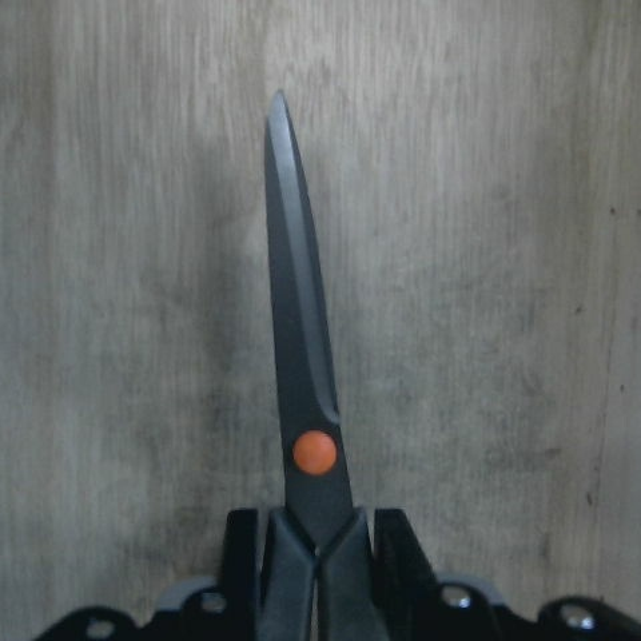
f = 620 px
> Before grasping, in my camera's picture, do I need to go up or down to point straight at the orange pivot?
Up.
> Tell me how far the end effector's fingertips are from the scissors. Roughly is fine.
1 inch.
